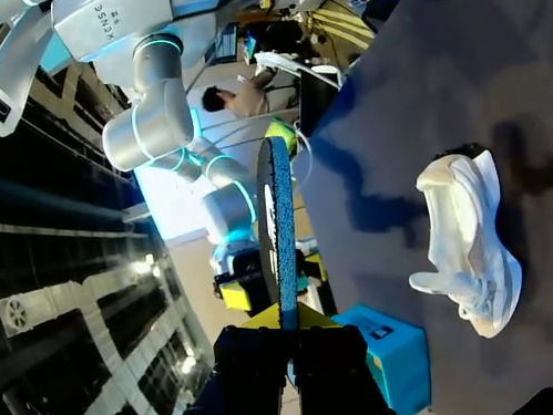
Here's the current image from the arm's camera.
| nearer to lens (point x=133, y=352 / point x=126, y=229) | Point x=133, y=352 |
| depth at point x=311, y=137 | 80.7 cm |
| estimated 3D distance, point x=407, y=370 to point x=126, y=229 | 661.9 cm |
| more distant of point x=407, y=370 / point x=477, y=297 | Point x=407, y=370 |
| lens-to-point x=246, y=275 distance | 30.9 cm |
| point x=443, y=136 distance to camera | 29.1 cm |
